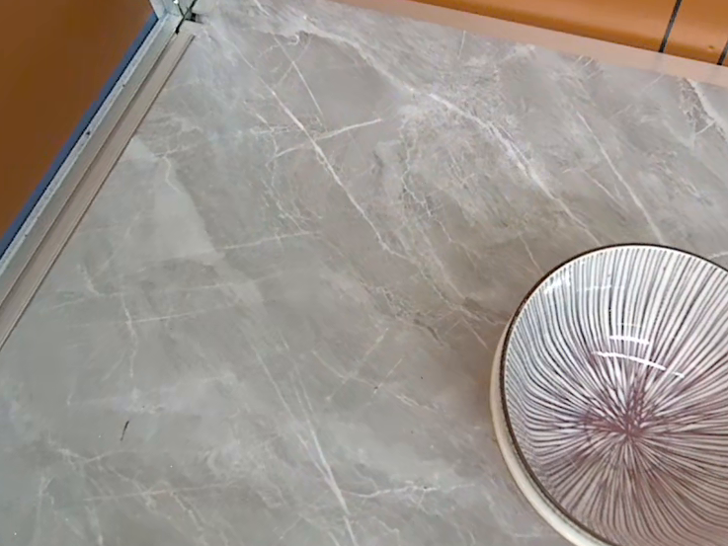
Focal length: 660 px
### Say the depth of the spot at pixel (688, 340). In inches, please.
10.6

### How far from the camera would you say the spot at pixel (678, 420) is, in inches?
10.5

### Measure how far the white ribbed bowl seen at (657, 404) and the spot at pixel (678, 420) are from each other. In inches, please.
0.4

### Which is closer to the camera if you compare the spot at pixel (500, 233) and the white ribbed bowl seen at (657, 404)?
white ribbed bowl seen at (657, 404)

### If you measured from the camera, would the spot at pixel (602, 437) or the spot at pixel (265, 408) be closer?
spot at pixel (602, 437)

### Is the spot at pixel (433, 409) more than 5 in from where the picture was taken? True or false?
True

